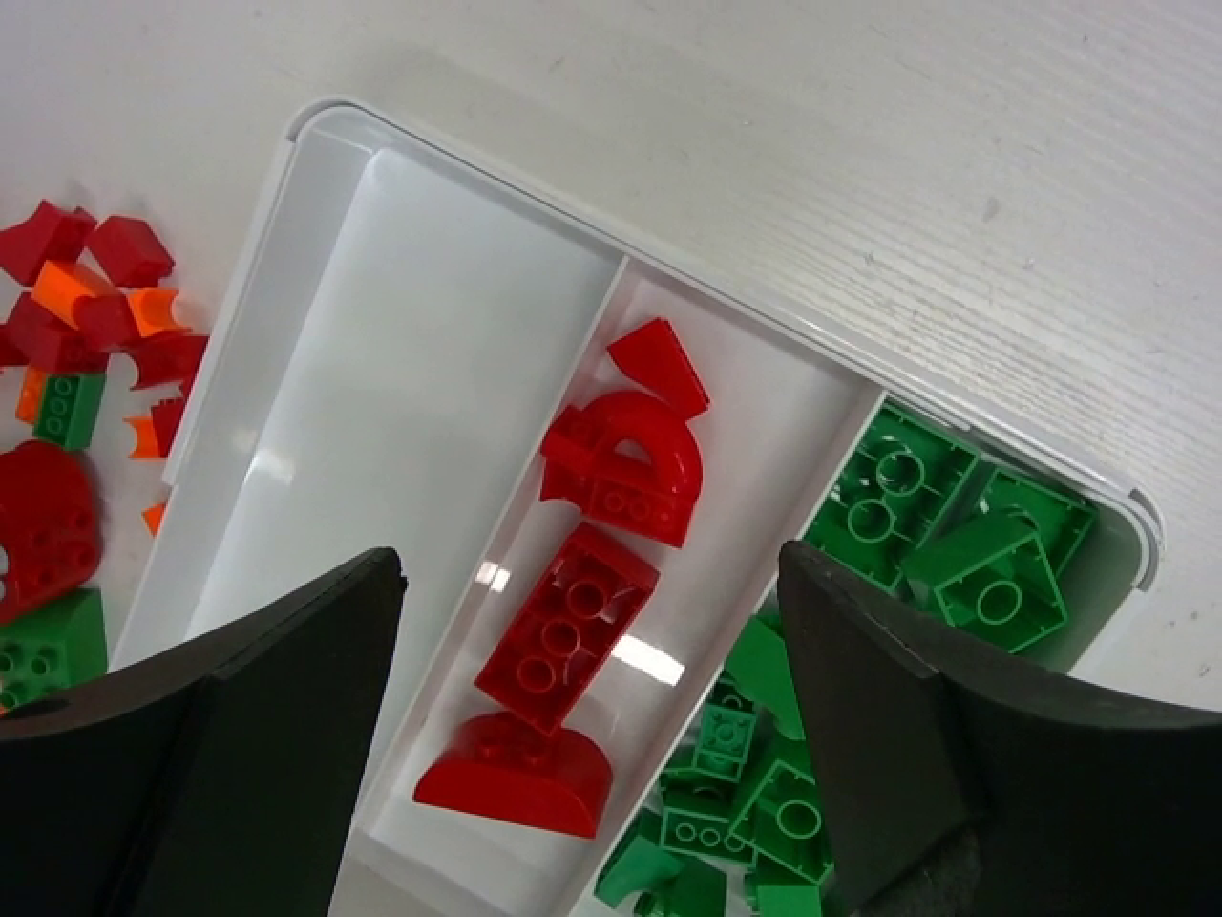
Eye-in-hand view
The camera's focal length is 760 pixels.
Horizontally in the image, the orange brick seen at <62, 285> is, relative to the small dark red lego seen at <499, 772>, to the left.
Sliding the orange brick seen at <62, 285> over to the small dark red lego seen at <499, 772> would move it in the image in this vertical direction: down.
